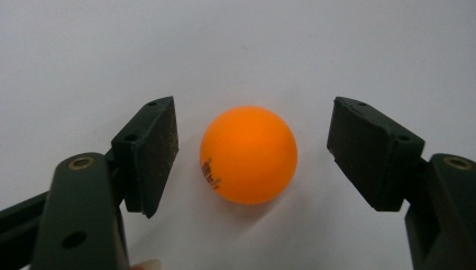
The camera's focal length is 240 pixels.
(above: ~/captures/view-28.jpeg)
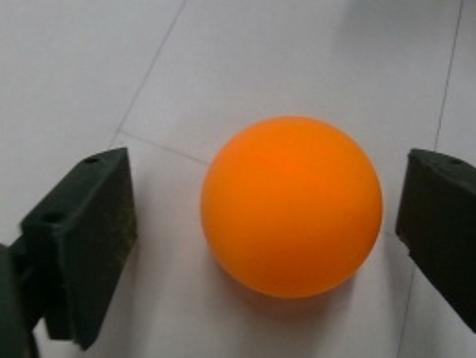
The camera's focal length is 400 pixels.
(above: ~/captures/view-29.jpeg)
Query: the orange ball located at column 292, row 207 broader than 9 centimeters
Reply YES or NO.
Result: NO
